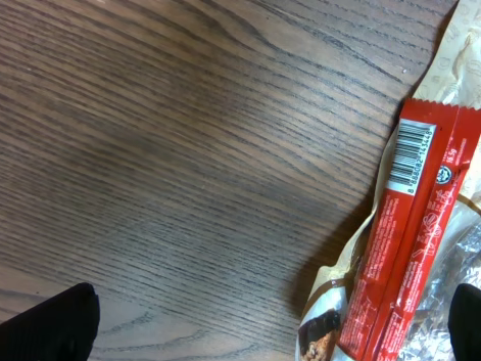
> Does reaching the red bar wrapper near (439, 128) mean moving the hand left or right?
right
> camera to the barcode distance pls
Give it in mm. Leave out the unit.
148
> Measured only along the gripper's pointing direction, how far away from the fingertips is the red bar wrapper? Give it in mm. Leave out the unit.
69
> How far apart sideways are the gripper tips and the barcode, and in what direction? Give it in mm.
66 right
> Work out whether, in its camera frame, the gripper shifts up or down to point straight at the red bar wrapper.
up
